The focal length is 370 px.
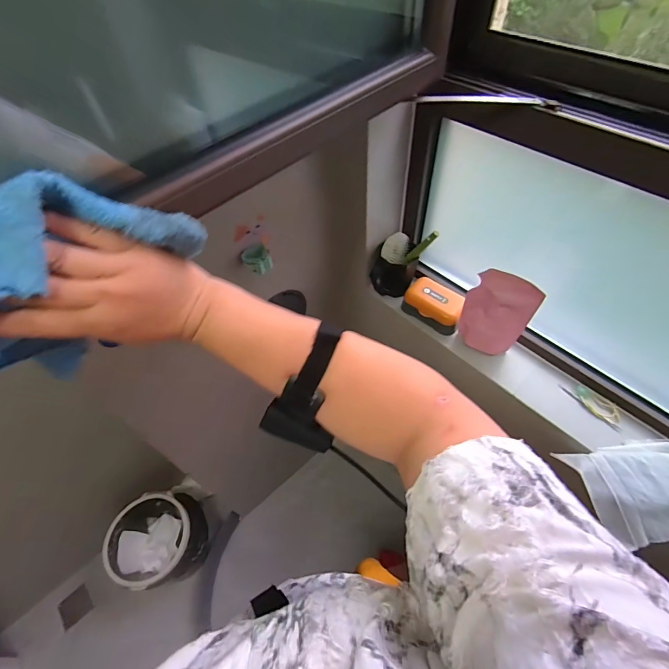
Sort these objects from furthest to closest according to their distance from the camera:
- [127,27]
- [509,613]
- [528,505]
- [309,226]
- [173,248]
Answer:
[127,27] → [309,226] → [173,248] → [528,505] → [509,613]

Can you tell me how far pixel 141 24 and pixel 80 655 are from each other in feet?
5.876

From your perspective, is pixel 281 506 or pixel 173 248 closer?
pixel 173 248

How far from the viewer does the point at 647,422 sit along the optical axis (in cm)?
63.5

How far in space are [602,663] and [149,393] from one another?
1.477 metres

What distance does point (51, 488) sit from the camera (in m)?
1.220

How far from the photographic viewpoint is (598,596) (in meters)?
0.165

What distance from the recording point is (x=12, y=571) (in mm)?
1155

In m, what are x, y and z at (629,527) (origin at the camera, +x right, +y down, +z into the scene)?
(0.432, 0.282, 0.548)

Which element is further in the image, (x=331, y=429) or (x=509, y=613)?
(x=331, y=429)

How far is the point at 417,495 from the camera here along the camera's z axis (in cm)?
25.4

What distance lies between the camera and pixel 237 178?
0.352 m

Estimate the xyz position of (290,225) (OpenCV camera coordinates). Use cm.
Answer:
(-8.8, -21.6, 74.4)

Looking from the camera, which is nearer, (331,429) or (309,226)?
(331,429)

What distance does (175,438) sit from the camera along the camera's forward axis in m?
1.425

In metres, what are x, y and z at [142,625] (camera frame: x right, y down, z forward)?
(-0.591, 0.899, 1.154)

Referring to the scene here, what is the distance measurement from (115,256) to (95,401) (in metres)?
1.251

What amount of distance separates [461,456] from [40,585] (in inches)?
62.42

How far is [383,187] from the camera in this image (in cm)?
66.9

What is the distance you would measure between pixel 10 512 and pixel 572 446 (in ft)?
4.981

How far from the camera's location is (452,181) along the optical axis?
1391mm

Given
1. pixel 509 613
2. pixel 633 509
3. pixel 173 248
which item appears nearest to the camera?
pixel 509 613

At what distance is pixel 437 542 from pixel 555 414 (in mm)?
566
